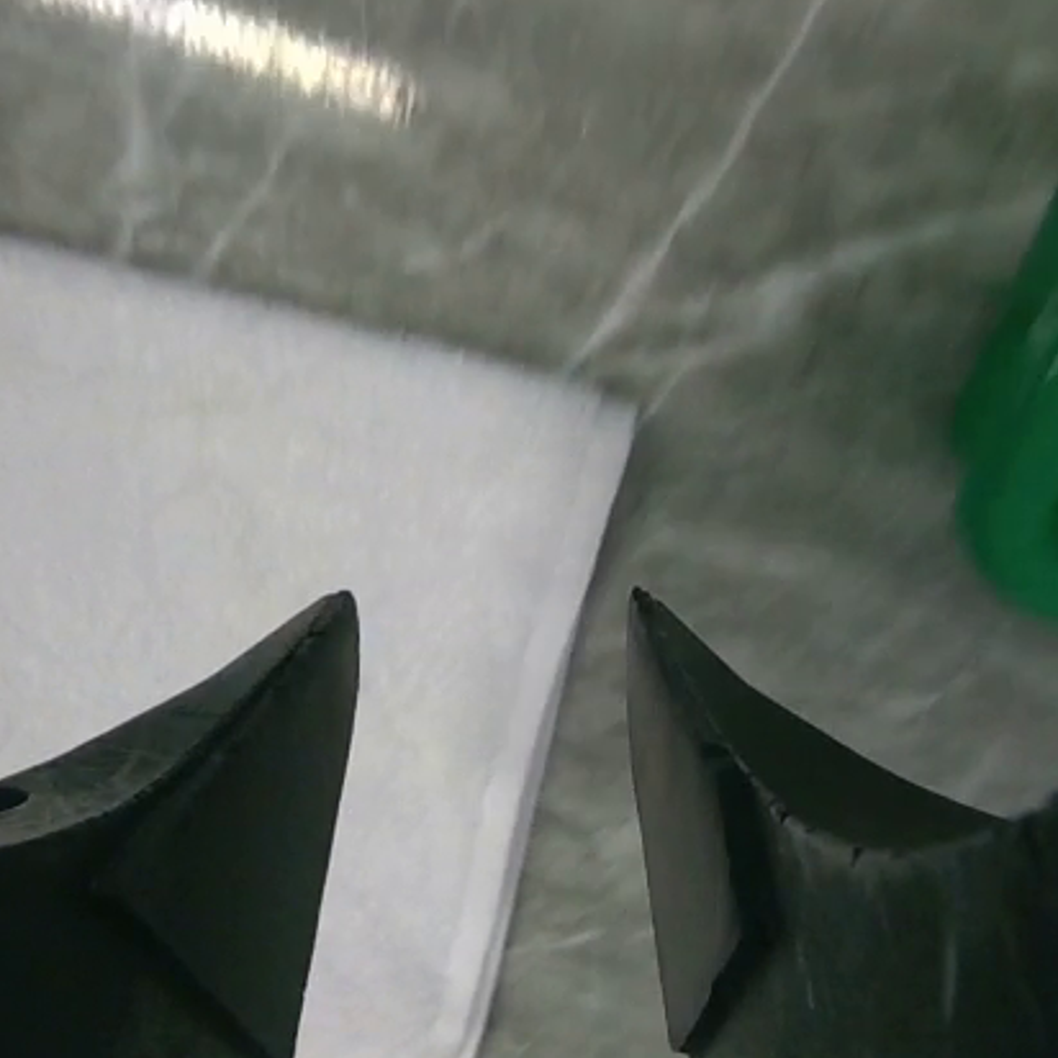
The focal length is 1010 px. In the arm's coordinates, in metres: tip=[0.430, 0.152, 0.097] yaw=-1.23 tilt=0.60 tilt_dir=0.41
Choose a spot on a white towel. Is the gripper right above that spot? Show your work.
White towel: pixel (3, 484)
Spot straight below the gripper: (522, 475)
Gap right in the picture ≈ -0.121 m
Gap up in the picture ≈ -0.003 m
Picture right, in the arm's axes = (cos(yaw), sin(yaw)) = (cos(-1.23), sin(-1.23)) = (0.334, -0.942)
Picture up, in the arm's axes = (-sin(yaw), cos(yaw)) = (0.942, 0.334)
Move = gap right * picture right + gap up * picture up = -0.121 * (0.334, -0.942) + (-0.003) * (0.942, 0.334) = (-0.043, 0.113) m
Goal = tip + move = (0.430, 0.152) + (-0.043, 0.113) = (0.387, 0.265) m
Distance to move = sqrt((-0.043)^2 + 0.113^2) = 0.121 m
Lined up (within 0.02 m)? 0.121 >= 0.02, so no
